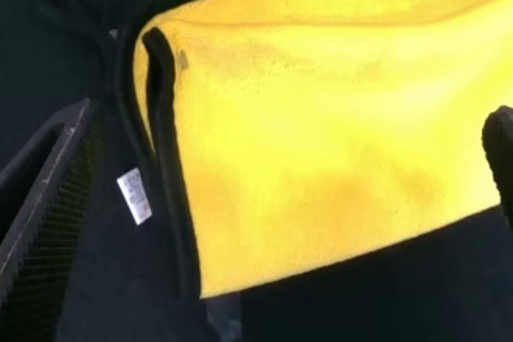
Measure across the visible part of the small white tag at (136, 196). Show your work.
Physical size ≈ 2.4 cm
Edge pixels: (126, 173), (147, 219)
Apparent size = √((147 - 126)² + (219 - 173)²) = 51 px
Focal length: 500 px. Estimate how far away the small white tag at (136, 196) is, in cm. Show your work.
Distance from the camera = focal length × physical size / apparent size = 500 × 2.4 / 51 = 23.5 cm
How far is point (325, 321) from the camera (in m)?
0.252
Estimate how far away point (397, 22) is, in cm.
24.3
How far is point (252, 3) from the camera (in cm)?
24.2
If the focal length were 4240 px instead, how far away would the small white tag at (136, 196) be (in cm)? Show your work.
Distance from the camera = focal length × physical size / apparent size = 4240 × 2.4 / 51 = 199.5 cm
